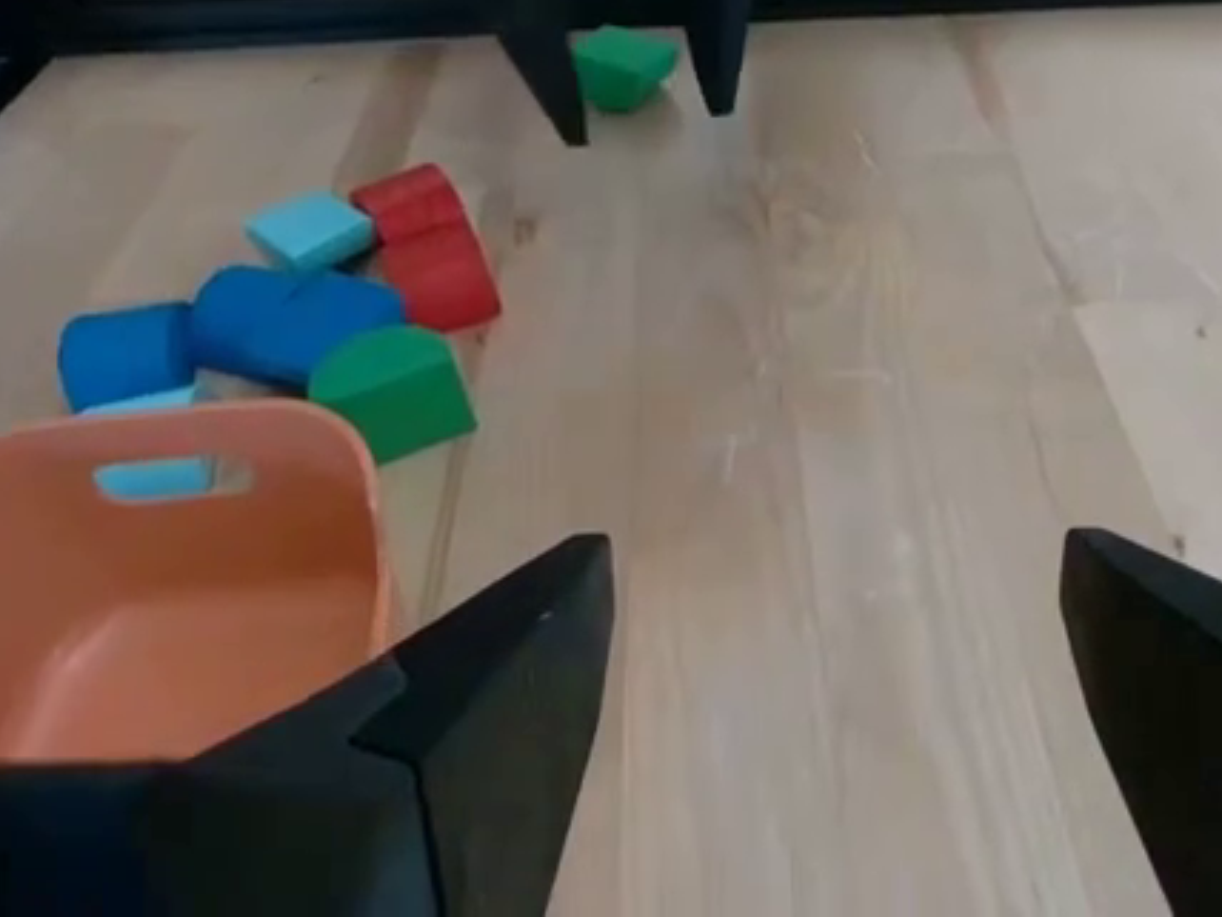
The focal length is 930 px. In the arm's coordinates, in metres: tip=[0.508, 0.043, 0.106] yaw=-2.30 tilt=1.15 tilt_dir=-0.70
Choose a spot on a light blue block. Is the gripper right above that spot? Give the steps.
Light blue block: at (161, 484)
Spot straight below the gripper: (837, 881)
Gap right in the picture ≈ -0.143 m
Gap up in the picture ≈ 0.065 m
Picture right, in the arm's axes = (cos(yaw), sin(yaw)) = (cos(-2.30), sin(-2.30)) = (-0.666, -0.746)
Picture up, in the arm's axes = (-sin(yaw), cos(yaw)) = (0.746, -0.666)
Move = gap right × picture right + gap up × picture up = -0.143 × (-0.666, -0.746) + 0.065 × (0.746, -0.666) = (0.144, 0.063) m
Goal = tip + move = (0.508, 0.043) + (0.144, 0.063) = (0.652, 0.106) m
Length of the move = √(0.144² + 0.063²) = 0.157 m
Lined up (within 0.02 m)? 0.157 ≥ 0.02, so no
